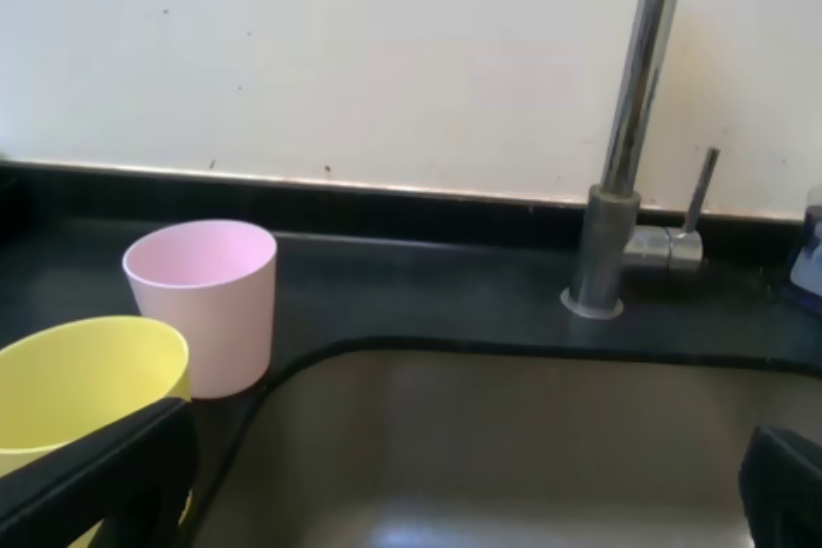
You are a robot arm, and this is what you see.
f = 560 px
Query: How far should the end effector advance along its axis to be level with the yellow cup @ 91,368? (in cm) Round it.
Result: 12cm
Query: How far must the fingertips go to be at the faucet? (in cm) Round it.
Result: 32cm
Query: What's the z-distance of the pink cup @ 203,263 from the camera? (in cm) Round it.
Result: 34cm
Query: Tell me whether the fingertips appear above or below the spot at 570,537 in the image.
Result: above
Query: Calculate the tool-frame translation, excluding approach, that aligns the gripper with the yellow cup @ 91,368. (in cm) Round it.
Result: left 17cm and down 9cm
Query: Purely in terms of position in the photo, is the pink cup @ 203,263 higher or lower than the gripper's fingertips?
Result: higher
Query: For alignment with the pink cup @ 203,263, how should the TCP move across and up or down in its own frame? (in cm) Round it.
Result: left 16cm and down 9cm
